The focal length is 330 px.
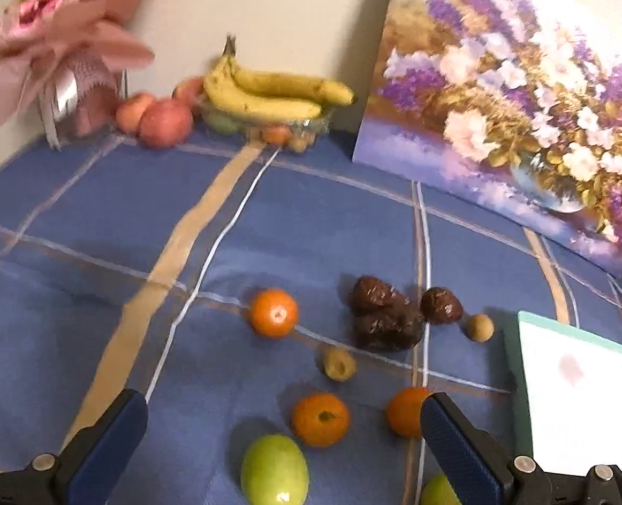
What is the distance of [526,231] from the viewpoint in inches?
17.22

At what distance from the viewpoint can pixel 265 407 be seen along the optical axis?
199 millimetres

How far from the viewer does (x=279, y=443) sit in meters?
0.160

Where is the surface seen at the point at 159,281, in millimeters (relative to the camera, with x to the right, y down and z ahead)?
(-126, 22, 252)

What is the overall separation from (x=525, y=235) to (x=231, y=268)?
42.6cm

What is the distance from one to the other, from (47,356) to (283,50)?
19.53 inches

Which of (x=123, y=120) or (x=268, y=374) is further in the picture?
(x=123, y=120)

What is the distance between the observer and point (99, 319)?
21.5cm

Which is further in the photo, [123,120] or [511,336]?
[123,120]

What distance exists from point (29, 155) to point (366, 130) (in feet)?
1.713

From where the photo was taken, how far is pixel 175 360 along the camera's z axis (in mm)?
208

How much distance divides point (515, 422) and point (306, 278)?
22.6cm

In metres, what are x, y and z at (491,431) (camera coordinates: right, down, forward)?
(0.153, 0.139, 0.211)

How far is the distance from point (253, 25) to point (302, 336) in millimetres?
458

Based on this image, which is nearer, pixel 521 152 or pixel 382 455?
pixel 382 455

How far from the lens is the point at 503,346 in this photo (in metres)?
0.273

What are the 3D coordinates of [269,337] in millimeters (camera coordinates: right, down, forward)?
(-30, 61, 231)

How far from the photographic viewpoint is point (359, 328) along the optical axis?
9.51 inches

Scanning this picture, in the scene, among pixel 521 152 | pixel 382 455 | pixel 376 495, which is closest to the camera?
pixel 376 495

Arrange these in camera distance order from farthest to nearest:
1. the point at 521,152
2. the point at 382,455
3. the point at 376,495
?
the point at 521,152
the point at 382,455
the point at 376,495

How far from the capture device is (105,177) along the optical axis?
1.126 feet

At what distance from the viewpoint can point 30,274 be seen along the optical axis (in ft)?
0.743

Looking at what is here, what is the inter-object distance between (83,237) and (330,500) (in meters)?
0.315
